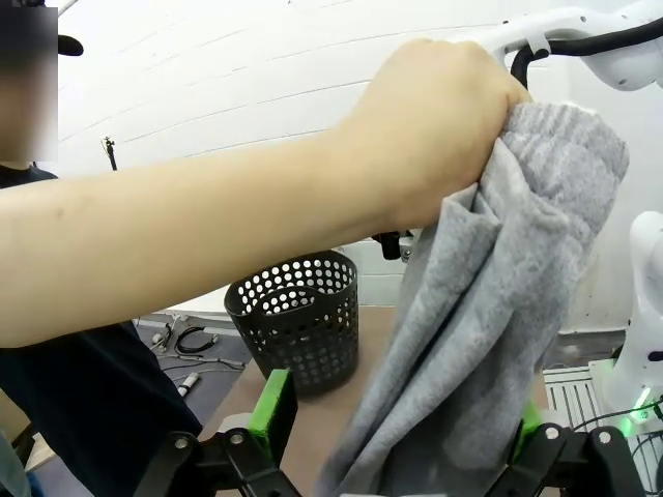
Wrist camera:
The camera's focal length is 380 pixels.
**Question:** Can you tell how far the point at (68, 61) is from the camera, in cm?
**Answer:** 191.9 centimeters

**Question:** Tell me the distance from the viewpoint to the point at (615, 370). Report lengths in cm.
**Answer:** 59.8 centimeters

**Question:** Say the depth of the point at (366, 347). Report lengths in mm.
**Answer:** 752 millimeters

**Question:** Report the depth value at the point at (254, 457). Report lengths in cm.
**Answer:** 8.3 centimeters

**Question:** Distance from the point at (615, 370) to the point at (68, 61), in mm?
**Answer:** 3205 millimeters

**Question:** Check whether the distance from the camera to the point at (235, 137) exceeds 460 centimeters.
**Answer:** No

